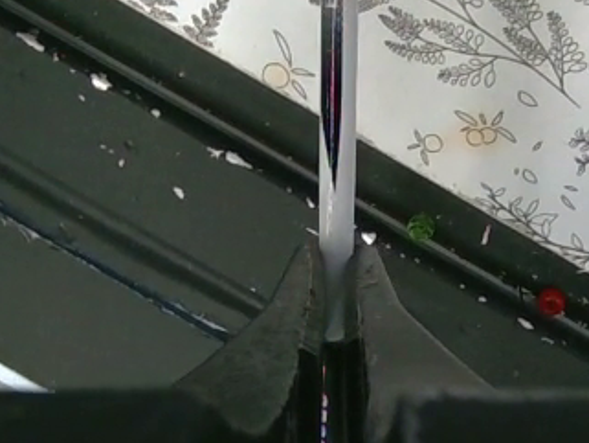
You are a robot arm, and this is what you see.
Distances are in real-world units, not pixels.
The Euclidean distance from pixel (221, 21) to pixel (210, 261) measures 3.2 inches.
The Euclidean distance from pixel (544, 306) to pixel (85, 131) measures 6.4 inches.
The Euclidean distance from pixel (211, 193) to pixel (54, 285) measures 2.8 inches.
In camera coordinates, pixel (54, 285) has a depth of 10.3 inches.
